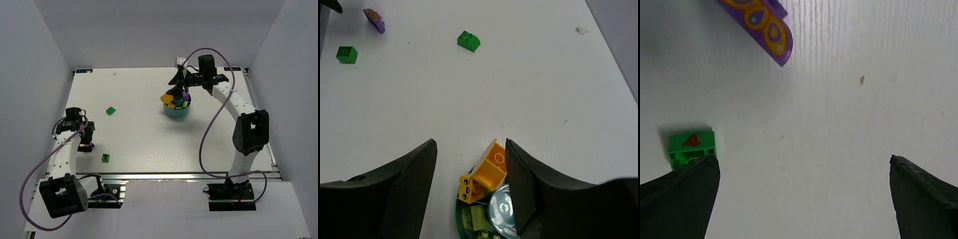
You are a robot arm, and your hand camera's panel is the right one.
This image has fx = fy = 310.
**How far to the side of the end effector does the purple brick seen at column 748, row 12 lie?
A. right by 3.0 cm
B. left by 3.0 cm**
B

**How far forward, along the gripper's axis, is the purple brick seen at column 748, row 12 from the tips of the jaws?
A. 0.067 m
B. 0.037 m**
A

